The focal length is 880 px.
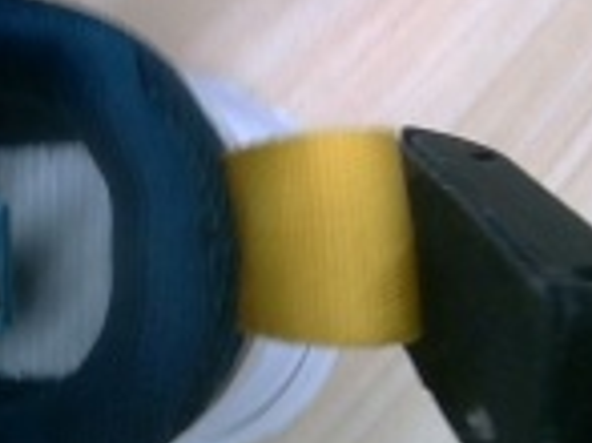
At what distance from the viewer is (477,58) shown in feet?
0.69

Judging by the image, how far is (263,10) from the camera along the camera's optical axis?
20.0cm

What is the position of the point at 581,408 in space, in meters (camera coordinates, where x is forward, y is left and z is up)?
(0.080, -0.023, -0.015)

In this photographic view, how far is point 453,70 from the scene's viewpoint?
0.21 m

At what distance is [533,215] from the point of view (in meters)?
0.09

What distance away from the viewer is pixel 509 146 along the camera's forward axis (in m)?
0.21

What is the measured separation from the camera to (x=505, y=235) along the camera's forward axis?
0.274 feet

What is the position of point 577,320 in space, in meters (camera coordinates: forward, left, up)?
(0.076, -0.022, -0.008)

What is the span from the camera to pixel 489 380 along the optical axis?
8.7cm

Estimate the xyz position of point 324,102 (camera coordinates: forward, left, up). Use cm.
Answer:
(20.1, -0.5, 2.7)

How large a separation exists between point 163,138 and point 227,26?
106 mm

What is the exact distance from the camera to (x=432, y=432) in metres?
0.20

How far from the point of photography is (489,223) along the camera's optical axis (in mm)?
85
